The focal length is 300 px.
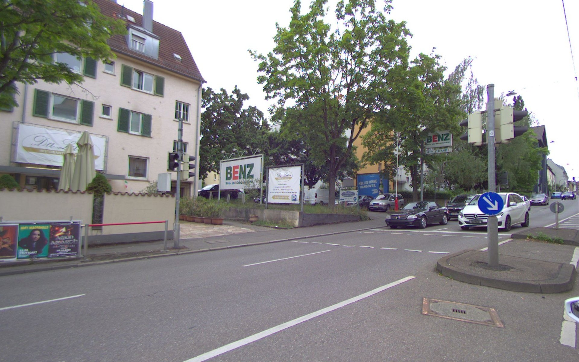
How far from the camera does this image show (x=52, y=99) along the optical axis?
1716 centimetres

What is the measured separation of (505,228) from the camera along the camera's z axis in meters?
12.1

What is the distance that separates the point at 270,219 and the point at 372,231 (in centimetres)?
570

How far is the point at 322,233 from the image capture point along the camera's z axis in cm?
1303

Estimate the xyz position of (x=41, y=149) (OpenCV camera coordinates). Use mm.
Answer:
(-13795, -1780, 16354)

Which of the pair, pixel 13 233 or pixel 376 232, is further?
pixel 376 232

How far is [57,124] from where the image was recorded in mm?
17156

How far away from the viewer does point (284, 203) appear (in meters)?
17.2

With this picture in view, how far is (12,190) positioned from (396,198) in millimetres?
23788

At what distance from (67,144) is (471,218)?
1911 centimetres

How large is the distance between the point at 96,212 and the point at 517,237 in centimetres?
1364

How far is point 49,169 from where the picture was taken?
15.9 m

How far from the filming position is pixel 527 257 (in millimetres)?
5951

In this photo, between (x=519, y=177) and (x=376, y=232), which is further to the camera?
(x=519, y=177)

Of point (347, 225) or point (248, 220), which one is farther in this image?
point (248, 220)

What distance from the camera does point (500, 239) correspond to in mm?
8928

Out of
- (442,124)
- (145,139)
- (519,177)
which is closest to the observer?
(145,139)

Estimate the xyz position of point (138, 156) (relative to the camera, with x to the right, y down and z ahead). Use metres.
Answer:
(-10.68, -1.77, 20.69)

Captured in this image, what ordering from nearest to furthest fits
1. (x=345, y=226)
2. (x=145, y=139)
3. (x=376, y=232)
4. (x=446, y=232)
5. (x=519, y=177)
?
(x=446, y=232) < (x=376, y=232) < (x=345, y=226) < (x=145, y=139) < (x=519, y=177)

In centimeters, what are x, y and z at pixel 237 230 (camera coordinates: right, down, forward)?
(-239, 202, 1311)

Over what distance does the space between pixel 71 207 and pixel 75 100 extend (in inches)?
461

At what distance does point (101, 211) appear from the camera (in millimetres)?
9922

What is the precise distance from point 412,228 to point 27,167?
19391 mm
